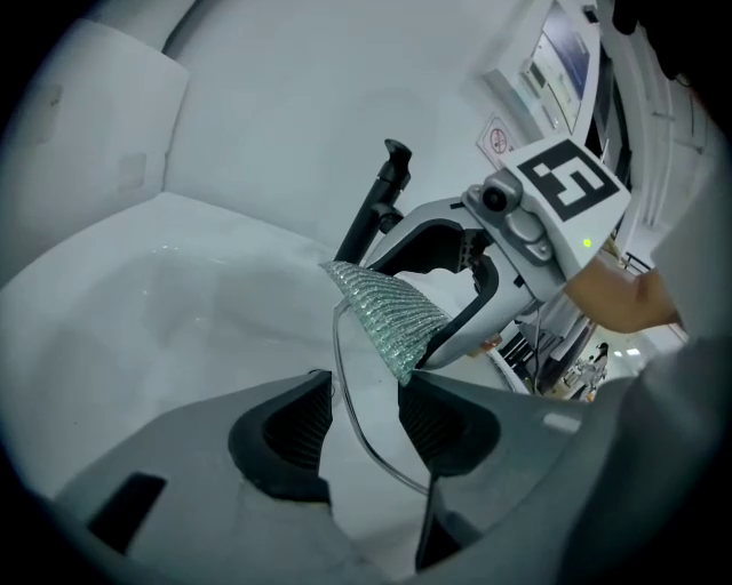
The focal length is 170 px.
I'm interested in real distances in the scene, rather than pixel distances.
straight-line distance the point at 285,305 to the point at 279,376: 100 mm
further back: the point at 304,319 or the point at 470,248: The point at 304,319
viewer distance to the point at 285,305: 223 mm
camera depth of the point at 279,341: 237 mm
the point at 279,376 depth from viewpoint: 209 mm
